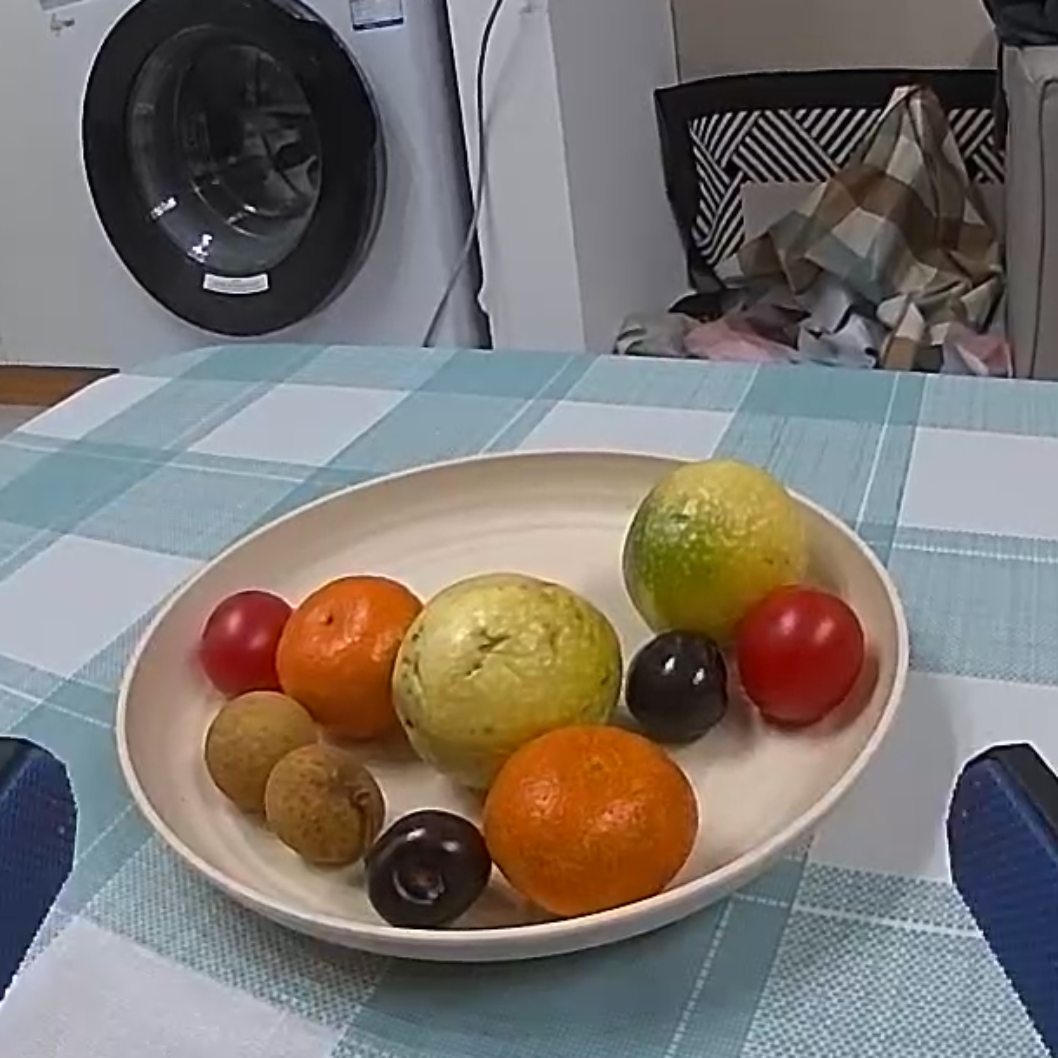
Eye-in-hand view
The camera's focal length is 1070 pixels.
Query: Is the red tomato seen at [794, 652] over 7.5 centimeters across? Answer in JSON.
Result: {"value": false}
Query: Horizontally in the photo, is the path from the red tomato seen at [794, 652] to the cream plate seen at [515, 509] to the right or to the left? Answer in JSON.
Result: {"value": "left"}
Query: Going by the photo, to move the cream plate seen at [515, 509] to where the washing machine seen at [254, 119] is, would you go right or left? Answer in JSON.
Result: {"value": "left"}
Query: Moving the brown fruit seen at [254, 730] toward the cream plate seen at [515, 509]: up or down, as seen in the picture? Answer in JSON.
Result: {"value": "up"}
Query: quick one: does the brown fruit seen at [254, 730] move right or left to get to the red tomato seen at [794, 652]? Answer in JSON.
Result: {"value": "right"}
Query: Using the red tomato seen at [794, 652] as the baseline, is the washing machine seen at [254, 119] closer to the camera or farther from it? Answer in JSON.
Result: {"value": "farther"}
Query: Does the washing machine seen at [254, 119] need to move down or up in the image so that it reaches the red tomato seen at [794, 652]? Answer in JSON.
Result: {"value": "down"}
